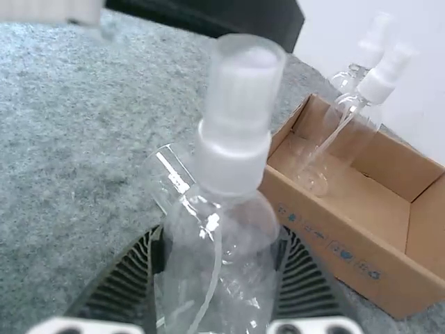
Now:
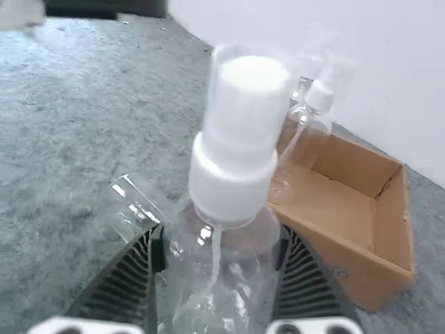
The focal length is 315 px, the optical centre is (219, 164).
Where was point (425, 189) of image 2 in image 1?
out of view
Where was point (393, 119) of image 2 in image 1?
[435, 120]
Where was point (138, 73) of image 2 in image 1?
[178, 43]
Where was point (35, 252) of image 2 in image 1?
[71, 212]
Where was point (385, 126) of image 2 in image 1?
[425, 127]
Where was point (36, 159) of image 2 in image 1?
[74, 120]
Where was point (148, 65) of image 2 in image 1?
[188, 36]
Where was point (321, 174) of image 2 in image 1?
[355, 169]
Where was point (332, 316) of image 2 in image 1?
on the gripper
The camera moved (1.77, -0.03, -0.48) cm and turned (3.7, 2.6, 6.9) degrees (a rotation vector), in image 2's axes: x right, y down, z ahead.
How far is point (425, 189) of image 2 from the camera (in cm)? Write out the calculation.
In image 1: out of view, so can't triangulate
Estimated depth ≈ 35.2 cm
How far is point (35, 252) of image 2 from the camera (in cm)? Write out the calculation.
In image 1: (71, 212)
Lens distortion: small
Without the rotation = (71, 212) rotated by (-3.7, -2.6, -6.9) degrees = (59, 253)
Shift in x = 59 − 35 = 24 px
Pixels from centre = 59 − 219 = -160 px
Depth = (focal length × move right − pixels from centre × move ahead) / shift = (315 × 1.77 − (-160) × (-0.48)) / 24 = (557.55 − 76.8) / 24 = 480.75 / 24 = 20.0 cm
